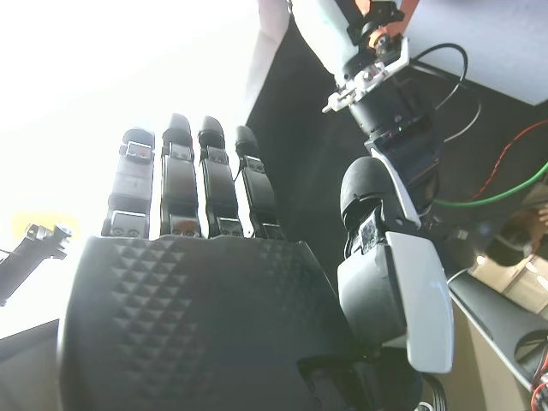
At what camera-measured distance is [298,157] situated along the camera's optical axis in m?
0.716

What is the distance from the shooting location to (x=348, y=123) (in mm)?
692

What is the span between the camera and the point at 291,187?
0.765 meters

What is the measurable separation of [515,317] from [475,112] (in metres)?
0.499

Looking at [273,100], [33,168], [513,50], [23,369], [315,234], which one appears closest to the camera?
[33,168]

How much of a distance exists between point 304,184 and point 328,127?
0.549 feet

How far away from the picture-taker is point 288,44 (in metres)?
0.546

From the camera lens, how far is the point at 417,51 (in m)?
0.575

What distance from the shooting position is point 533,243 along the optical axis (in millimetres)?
928

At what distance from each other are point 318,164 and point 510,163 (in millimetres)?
516

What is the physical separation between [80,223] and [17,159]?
9.4 cm

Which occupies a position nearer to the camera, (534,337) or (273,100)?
(534,337)

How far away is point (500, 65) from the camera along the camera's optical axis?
0.492 meters

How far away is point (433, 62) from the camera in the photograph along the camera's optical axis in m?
0.590

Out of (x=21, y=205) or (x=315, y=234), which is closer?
(x=21, y=205)

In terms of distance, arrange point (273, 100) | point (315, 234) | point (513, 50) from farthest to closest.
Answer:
1. point (315, 234)
2. point (273, 100)
3. point (513, 50)

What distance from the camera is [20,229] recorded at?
283mm

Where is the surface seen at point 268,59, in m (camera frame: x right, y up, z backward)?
(-0.016, 0.307, -0.533)

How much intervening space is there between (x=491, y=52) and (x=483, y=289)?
0.420 meters

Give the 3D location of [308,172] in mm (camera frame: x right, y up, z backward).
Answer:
(88, 113, -746)

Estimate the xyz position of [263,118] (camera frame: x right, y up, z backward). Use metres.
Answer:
(-0.030, 0.218, -0.621)

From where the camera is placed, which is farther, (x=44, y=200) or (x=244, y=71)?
(x=244, y=71)

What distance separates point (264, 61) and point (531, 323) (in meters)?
0.621
